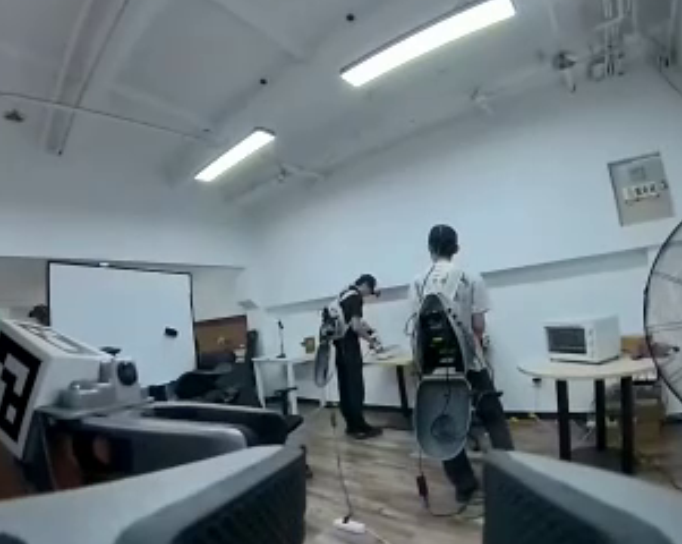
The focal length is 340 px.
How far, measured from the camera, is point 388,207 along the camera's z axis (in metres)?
3.908

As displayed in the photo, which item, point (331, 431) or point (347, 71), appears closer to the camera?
point (347, 71)

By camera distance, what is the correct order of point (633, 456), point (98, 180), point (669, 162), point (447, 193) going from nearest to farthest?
point (633, 456), point (669, 162), point (447, 193), point (98, 180)

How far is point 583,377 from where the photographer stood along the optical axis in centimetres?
147.2

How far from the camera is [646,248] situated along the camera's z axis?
2.157m

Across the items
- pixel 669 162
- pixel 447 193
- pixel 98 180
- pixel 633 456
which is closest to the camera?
pixel 633 456

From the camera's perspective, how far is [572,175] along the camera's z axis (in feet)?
8.465

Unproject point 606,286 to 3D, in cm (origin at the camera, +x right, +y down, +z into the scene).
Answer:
(228.4, 10.8, 241.8)

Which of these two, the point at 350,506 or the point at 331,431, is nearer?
the point at 350,506

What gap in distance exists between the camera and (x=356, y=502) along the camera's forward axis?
1970 millimetres

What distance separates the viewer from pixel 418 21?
2300mm

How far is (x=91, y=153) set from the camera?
12.416ft

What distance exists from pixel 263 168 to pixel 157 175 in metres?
1.475

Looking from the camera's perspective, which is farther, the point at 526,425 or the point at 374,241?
the point at 374,241

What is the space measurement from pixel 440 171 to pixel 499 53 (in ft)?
4.343

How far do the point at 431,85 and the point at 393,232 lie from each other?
5.348 ft

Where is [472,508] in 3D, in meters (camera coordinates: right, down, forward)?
(0.728, 1.389, 1.629)

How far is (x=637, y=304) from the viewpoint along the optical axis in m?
2.214

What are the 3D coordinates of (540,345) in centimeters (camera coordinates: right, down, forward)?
(184.6, 68.7, 279.0)

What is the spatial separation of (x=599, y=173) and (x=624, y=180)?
227 mm

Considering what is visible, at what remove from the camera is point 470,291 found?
73.91 inches

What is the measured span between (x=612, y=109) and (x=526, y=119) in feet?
2.672

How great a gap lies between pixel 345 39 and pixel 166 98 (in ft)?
6.319
